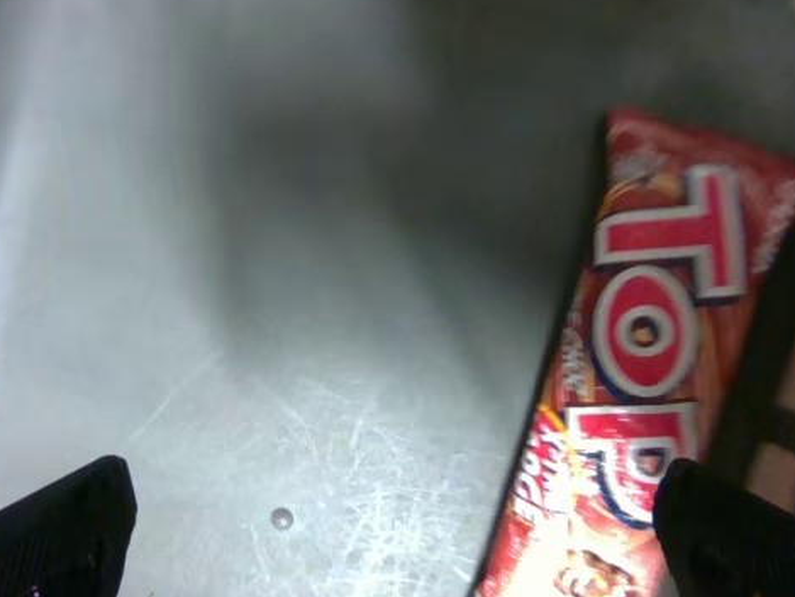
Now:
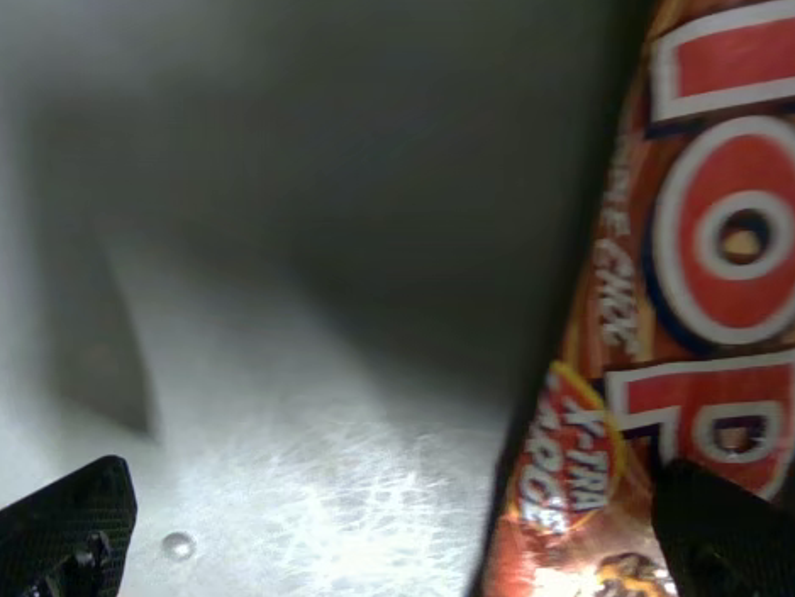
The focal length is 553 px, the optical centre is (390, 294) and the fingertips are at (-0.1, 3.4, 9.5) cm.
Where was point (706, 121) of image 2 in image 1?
[621, 266]
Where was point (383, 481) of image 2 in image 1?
[427, 485]
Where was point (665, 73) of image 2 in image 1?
[601, 240]
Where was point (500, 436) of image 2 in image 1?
[508, 458]
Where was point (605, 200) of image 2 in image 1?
[570, 307]
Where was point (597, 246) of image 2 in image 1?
[564, 332]
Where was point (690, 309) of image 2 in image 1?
[615, 371]
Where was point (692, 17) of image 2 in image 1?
[615, 212]
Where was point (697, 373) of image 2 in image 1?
[621, 414]
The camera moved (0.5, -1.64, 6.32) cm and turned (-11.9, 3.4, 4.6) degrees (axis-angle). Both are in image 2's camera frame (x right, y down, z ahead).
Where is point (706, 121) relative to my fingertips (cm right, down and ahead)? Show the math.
Same point in image 1: (621, 266)
Lens distortion: small
Corrected for the turn = (621, 266) rotated by (11.9, -3.4, -4.6) degrees = (583, 132)
Disparity in x = 583 − 706 = -123 px
Pixels from centre = 583 − 390 = 193 px
Depth = (focal length × move right − pixels from centre × move ahead) ÷ disparity = (553 × 0.5 − 193 × 6.32) ÷ (-123) = (276.5 − 1219.76) ÷ (-123) = -943.26 ÷ (-123) = 7.7 cm
Right of the camera = (x − centre x) × depth ÷ focal length = (706 − 390) × 7.7 ÷ 553 = 4.4 cm
Down from the camera = (y − centre y) × depth ÷ focal length = (121 − 294) × 7.7 ÷ 553 = -2.4 cm
From the fingertips = (right, down, depth) − fingertips = (4.4, -2.4, 7.7) − (-0.1, 3.4, 9.5) = (4.5, -5.8, -1.8) cm
Would the fingertips close on that exact spot? no
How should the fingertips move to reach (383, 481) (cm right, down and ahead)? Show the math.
Same point in image 1: (427, 485)
Lens distortion: small
Corrected for the turn = (427, 485) rotated by (11.9, -3.4, -4.6) degrees = (403, 361)
Disparity in y = 361 − 481 = -120 px
Pixels from centre = 361 − 294 = 67 px
Depth = (focal length × move down − pixels from centre × move ahead) ÷ disparity = (553 × (-1.64) − 67 × 6.32) ÷ (-120) = (-906.92 − 423.44) ÷ (-120) = -1330.36 ÷ (-120) = 11.1 cm
Right of the camera = (x − centre x) × depth ÷ focal length = (383 − 390) × 11.1 ÷ 553 = -0.1 cm
Down from the camera = (y − centre y) × depth ÷ focal length = (481 − 294) × 11.1 ÷ 553 = 3.8 cm
From the fingertips = (right, down, depth) − fingertips = (-0.1, 3.8, 11.1) − (-0.1, 3.4, 9.5) = (0.0, 0.4, 1.6) cm
Would the fingertips close on that exact spot? maybe
